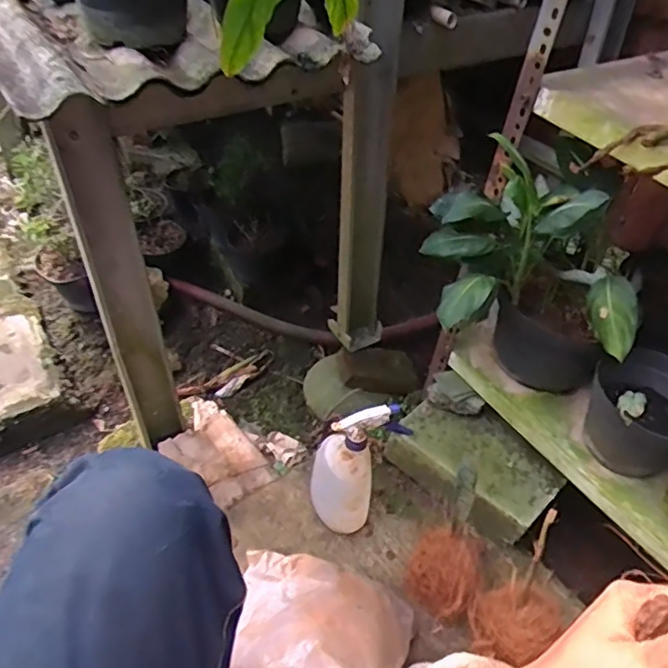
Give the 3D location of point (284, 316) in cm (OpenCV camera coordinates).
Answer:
(-11.9, -4.3, 138.8)

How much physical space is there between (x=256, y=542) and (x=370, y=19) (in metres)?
0.787

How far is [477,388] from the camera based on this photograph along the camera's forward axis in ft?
3.279

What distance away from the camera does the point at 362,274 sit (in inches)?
42.09

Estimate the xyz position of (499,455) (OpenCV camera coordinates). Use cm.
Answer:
(27.3, 20.1, 96.2)

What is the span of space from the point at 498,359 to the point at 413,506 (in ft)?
0.923

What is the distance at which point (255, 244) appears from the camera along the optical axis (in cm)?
131.1

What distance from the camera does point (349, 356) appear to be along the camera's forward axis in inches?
45.14

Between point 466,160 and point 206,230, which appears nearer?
point 466,160

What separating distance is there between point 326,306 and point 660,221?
28.69 inches

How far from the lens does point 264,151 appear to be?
4.422 feet

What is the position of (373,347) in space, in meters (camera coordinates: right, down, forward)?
(0.079, 0.028, 1.161)

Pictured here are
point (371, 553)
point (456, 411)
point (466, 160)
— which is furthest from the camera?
point (466, 160)

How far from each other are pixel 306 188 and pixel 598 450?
830 mm

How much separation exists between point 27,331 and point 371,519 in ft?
2.514

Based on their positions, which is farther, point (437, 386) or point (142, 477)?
point (437, 386)

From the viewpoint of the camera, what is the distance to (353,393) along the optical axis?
113.1cm

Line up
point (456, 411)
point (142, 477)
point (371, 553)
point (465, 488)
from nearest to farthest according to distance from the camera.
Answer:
point (142, 477) → point (465, 488) → point (371, 553) → point (456, 411)

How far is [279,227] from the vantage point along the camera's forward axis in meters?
1.327

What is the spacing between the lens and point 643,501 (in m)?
0.838

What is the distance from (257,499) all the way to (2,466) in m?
0.442

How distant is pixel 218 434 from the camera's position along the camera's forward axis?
1013 mm

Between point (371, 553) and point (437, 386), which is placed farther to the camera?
point (437, 386)
